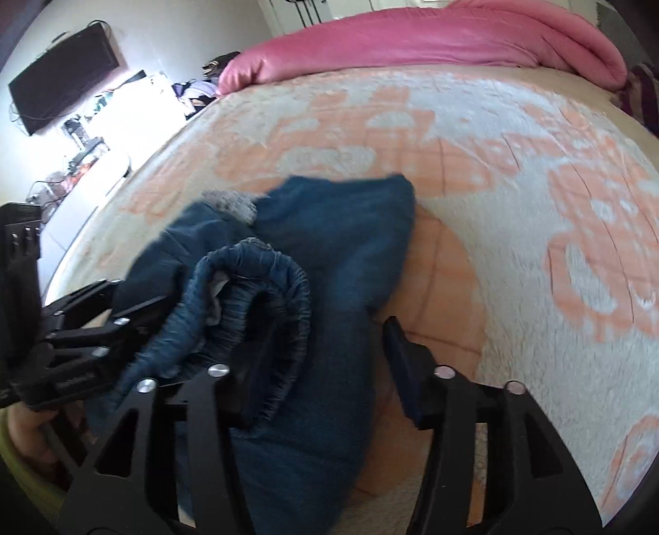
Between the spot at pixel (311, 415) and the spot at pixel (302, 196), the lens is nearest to the spot at pixel (311, 415).
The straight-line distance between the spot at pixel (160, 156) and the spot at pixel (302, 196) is 57.7 centimetres.
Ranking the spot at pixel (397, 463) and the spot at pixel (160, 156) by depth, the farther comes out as the spot at pixel (160, 156).
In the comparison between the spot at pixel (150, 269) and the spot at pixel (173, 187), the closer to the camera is the spot at pixel (150, 269).
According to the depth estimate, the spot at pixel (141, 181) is 42.0 centimetres from the camera.
